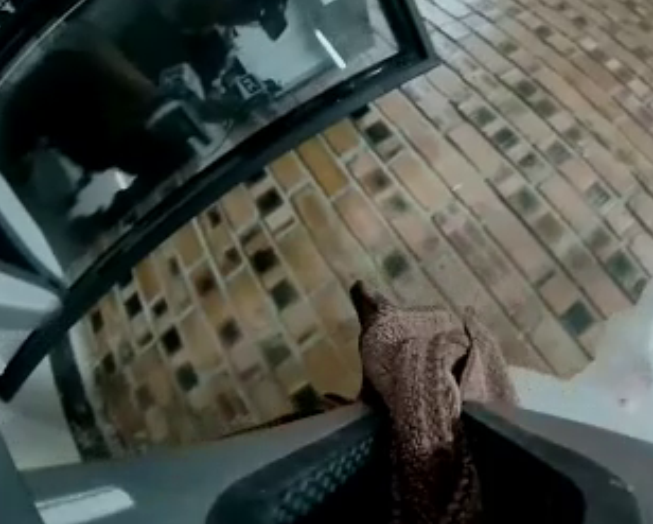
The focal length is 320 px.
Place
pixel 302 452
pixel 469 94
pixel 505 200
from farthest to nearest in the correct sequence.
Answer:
pixel 469 94, pixel 505 200, pixel 302 452

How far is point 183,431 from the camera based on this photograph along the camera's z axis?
56.2 cm

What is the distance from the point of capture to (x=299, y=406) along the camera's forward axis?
1.648 feet

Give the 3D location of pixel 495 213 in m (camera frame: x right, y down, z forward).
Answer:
(0.270, -0.080, 0.463)

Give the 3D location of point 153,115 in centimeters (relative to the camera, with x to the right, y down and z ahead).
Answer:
(-24.1, -18.8, 41.0)

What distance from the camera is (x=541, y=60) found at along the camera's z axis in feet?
1.635

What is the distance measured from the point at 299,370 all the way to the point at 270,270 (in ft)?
0.572

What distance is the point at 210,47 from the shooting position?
38.3 centimetres

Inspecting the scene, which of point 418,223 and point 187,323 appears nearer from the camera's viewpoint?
point 418,223

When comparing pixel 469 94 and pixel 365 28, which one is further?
pixel 469 94

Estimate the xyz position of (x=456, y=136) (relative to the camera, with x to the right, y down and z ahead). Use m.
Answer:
(0.226, -0.230, 0.517)

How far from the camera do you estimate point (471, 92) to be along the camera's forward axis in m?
0.530

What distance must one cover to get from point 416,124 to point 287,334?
43.9 cm

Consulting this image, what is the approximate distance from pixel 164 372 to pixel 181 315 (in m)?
0.112

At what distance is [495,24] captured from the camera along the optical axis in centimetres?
55.7

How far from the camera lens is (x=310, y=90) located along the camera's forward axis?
0.428 metres

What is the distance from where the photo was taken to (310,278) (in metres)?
0.543

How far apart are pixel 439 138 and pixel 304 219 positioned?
28.5 centimetres

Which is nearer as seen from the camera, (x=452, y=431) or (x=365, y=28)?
(x=452, y=431)

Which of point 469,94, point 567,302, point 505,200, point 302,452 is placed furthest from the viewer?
point 469,94

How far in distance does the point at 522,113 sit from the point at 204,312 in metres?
0.699

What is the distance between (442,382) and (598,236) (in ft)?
1.678

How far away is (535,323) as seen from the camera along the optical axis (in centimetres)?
40.5
